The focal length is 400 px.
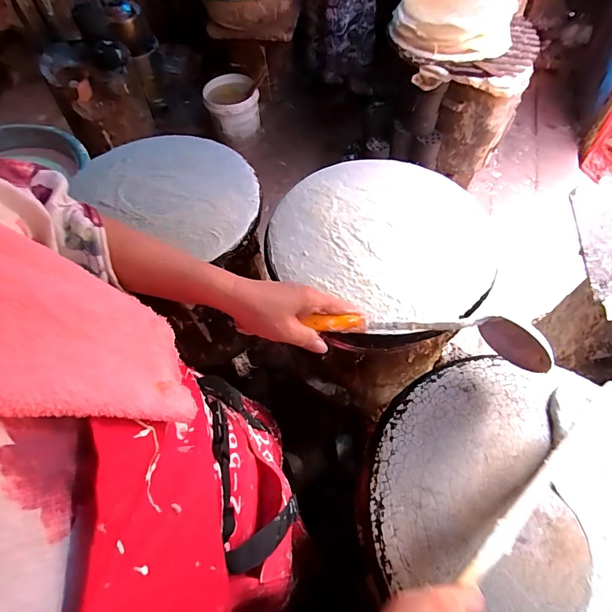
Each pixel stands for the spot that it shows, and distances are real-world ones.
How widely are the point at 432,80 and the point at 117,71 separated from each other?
1.43 metres

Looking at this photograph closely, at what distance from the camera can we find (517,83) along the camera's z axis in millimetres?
1370

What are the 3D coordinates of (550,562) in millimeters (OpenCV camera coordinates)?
(263, 275, 431)

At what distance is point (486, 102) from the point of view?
1514 mm

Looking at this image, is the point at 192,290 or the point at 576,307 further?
the point at 576,307

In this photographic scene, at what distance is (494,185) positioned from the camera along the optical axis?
6.571ft

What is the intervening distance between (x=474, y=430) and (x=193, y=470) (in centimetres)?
36.5

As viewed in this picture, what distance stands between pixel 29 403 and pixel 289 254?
1.707 ft

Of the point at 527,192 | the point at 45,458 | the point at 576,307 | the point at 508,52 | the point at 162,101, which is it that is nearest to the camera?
the point at 45,458

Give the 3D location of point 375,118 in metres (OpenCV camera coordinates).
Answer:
(0.353, -0.955, 2.045)

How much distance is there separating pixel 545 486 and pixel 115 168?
2.902 ft

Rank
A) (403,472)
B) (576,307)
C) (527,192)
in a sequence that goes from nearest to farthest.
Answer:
(403,472) < (576,307) < (527,192)

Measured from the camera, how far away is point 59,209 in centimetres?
36.1

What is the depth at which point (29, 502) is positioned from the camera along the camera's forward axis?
0.17m

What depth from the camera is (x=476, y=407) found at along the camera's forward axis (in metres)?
0.52

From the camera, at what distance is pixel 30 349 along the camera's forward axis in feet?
0.62

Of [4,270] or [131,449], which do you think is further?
[131,449]

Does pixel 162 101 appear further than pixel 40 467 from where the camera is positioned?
Yes

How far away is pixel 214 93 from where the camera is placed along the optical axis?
80.80 inches

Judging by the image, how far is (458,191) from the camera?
0.72 metres

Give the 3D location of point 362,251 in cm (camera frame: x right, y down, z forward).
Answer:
(9.1, -8.8, 64.6)

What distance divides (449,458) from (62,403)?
1.436 ft

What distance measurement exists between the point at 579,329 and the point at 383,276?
0.41m
